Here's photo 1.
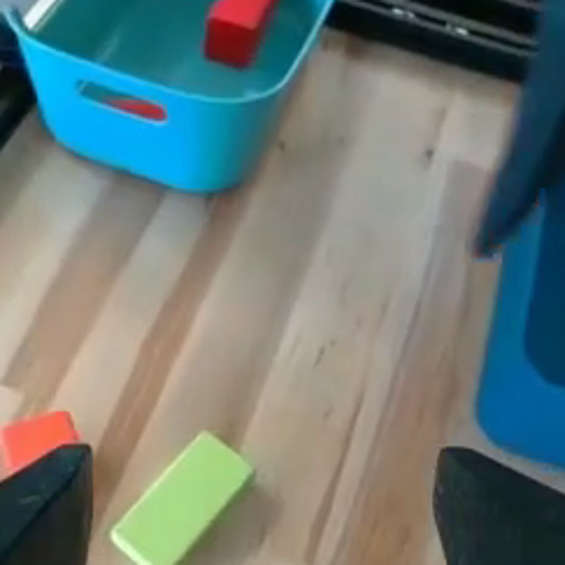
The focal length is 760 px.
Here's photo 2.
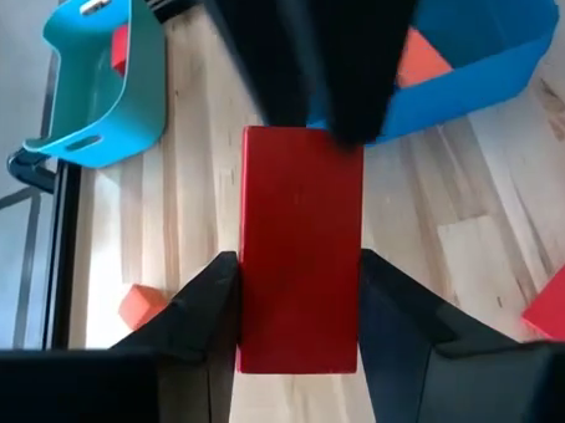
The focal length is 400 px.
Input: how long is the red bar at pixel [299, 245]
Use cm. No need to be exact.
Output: ~6 centimeters.
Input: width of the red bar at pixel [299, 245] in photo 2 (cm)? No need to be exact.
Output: ~3 centimeters.
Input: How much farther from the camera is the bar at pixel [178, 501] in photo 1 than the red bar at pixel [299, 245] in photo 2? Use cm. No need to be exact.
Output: 21 centimeters.
